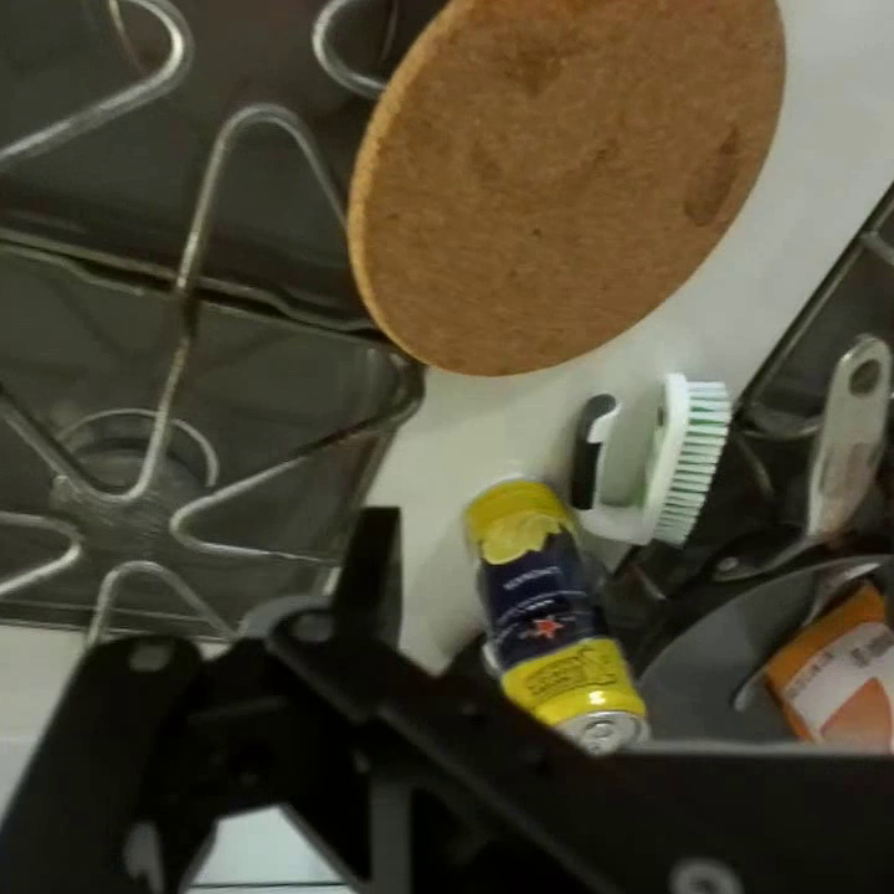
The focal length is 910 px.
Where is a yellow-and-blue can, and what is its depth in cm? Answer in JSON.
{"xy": [551, 610], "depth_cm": 40.3}
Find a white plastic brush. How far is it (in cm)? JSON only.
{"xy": [684, 467], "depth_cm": 43.6}
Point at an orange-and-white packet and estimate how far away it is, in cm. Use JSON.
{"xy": [877, 683], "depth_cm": 49.6}
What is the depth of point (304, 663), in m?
0.108
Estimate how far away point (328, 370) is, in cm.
40.4
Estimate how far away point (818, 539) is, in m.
0.406
